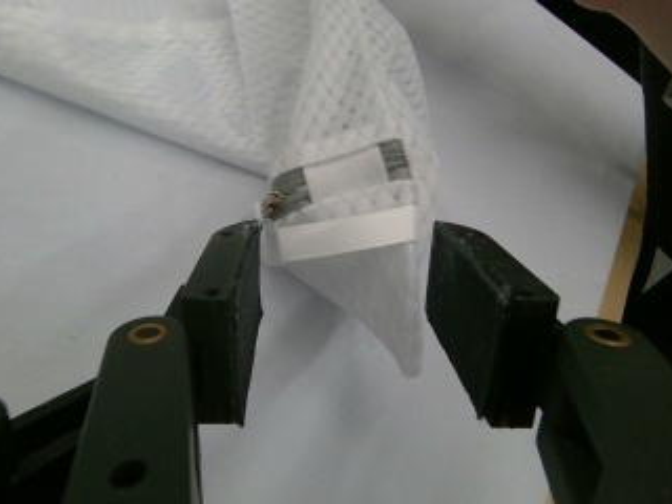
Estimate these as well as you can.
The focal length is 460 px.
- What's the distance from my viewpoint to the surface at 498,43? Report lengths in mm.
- Around 391 mm.
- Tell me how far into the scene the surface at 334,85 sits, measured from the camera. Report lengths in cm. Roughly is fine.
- Estimated at 17 cm.
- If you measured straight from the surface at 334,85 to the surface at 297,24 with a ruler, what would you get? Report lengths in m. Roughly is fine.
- Roughly 0.07 m in a straight line.
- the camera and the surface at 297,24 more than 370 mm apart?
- no
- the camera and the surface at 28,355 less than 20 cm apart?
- yes
